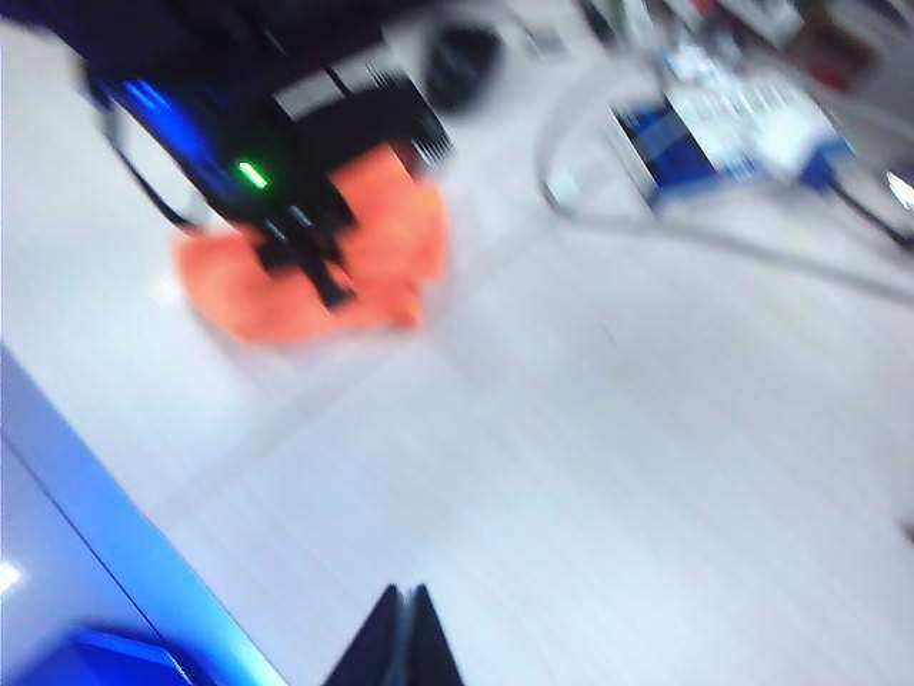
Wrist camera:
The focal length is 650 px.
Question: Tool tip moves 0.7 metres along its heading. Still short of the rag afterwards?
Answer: No

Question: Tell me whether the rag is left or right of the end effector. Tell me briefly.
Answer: Left for the rag.

